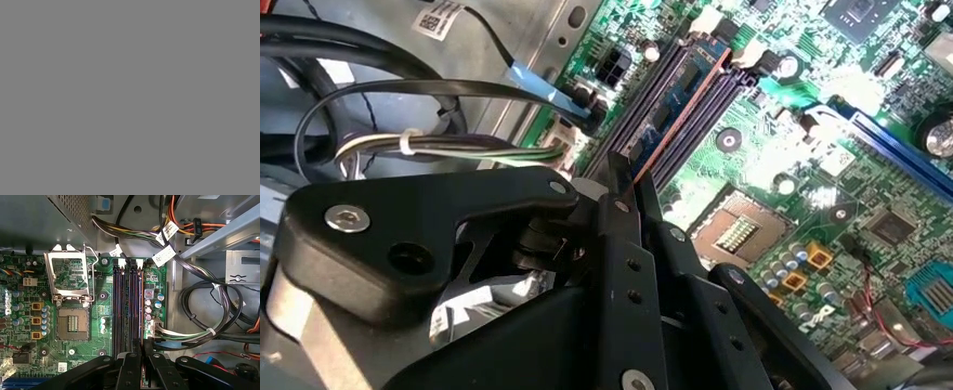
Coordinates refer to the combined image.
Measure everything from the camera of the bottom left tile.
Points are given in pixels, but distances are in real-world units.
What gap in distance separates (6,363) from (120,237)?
21.9cm

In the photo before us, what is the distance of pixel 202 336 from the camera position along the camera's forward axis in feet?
0.503

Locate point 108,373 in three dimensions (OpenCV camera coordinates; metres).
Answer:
(-0.014, 0.051, 0.102)

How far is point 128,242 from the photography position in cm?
21.1

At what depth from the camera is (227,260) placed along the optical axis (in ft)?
0.529

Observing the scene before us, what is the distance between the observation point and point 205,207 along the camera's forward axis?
0.540 ft

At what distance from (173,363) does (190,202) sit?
0.487ft

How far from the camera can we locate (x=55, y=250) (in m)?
0.177

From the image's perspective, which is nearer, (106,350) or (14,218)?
(14,218)

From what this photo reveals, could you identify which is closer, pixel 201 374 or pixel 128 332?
pixel 201 374

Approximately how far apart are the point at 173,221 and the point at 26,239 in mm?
154

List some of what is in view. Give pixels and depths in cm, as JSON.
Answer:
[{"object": "open processor socket", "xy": [72, 324], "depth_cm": 20.5}, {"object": "green board", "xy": [77, 313], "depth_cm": 20.4}]

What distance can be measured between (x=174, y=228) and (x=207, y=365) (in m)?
0.137

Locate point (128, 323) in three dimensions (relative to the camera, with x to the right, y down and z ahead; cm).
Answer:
(-0.2, 3.7, 20.1)

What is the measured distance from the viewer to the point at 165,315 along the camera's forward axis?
0.215 meters

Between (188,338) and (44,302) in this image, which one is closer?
(188,338)

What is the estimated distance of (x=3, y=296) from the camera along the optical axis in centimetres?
20.3

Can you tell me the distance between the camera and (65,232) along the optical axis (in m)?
0.141
